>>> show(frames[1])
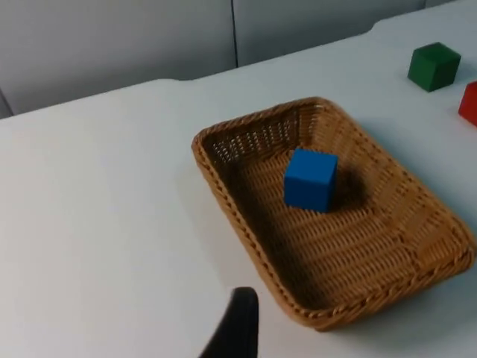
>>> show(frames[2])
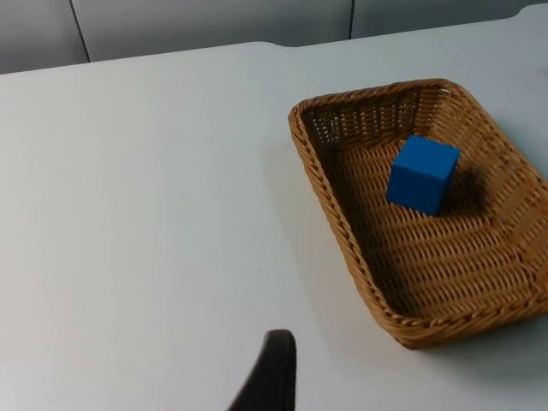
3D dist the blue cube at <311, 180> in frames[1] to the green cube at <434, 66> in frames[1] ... 32 cm.
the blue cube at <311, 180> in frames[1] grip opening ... 6 cm.
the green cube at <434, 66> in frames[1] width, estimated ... 7 cm.
